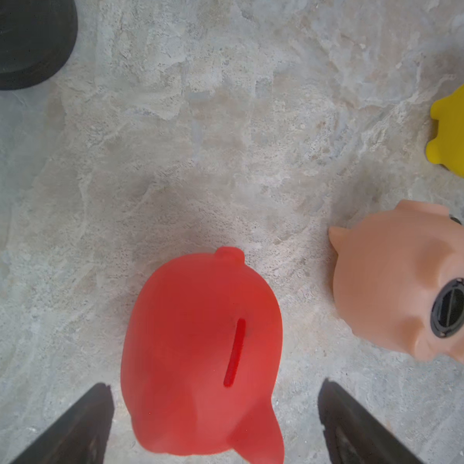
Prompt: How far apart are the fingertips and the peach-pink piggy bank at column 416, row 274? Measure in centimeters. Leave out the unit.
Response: 16.6

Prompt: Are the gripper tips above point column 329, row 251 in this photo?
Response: no

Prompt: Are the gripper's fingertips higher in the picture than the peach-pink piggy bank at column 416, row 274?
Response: no

